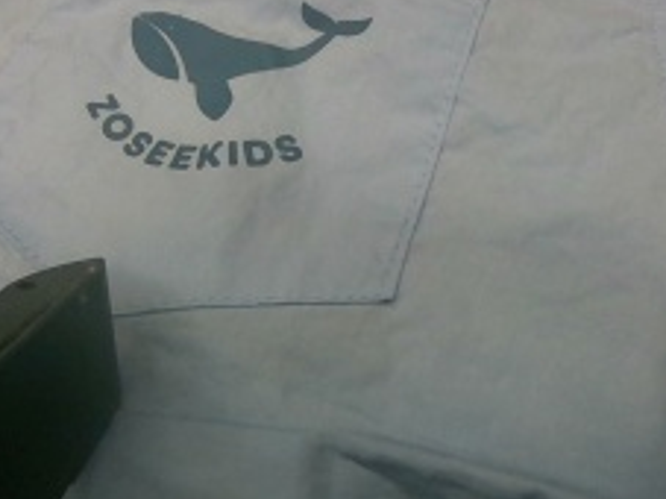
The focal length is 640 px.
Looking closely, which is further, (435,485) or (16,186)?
(16,186)

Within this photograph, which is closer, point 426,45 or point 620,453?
point 620,453

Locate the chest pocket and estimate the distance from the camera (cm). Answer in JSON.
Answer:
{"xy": [227, 139], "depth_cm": 10.6}

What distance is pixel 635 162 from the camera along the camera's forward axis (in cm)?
9.7

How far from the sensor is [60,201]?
97mm

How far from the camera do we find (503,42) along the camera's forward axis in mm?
111

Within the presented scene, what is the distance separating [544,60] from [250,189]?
0.201 feet

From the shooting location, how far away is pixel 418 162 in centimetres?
9.8

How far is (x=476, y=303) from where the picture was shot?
0.089 m

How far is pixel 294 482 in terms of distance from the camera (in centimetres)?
7.9

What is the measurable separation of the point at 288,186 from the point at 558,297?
0.043 m

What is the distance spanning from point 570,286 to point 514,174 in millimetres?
19

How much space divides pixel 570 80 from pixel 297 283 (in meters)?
0.064

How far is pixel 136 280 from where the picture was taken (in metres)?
0.092

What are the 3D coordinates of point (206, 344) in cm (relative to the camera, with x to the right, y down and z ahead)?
(-1.7, 1.3, 8.8)

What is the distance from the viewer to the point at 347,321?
8.9 cm

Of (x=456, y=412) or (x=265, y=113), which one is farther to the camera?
(x=265, y=113)

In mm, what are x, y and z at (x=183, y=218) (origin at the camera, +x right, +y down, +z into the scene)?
(-22, -5, 95)
